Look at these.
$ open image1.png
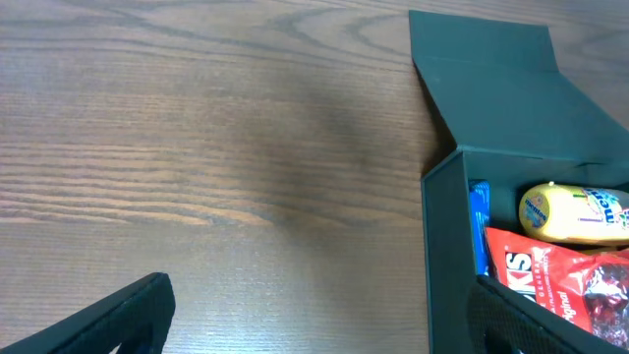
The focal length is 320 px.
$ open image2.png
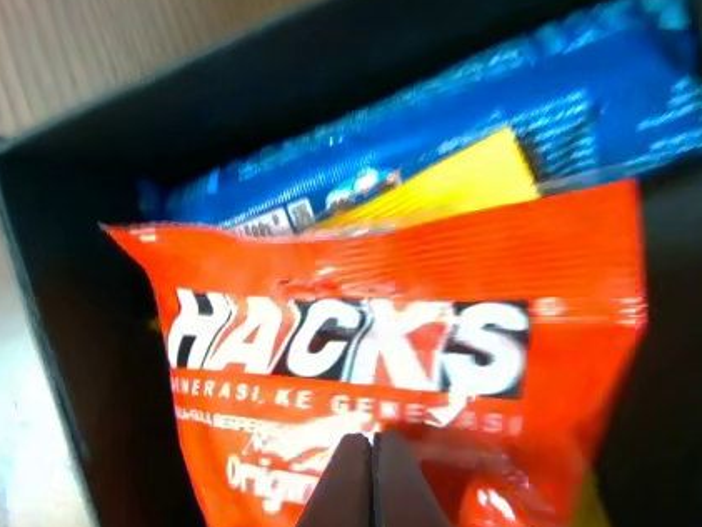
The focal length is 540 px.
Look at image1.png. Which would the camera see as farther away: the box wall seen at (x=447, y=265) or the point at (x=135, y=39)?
The point at (x=135, y=39)

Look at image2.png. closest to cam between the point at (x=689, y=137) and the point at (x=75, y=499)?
The point at (x=689, y=137)

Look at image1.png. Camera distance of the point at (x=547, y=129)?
0.311m

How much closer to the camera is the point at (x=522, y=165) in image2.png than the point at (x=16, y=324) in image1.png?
0.137m

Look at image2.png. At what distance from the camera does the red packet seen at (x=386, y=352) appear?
0.110m

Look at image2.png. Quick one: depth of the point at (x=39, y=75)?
0.218m

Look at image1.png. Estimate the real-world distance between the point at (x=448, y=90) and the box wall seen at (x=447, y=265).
0.185m

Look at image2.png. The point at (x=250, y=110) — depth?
0.144m

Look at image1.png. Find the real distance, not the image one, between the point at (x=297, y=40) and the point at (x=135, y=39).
0.190m

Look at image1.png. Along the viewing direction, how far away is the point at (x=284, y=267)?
0.304m

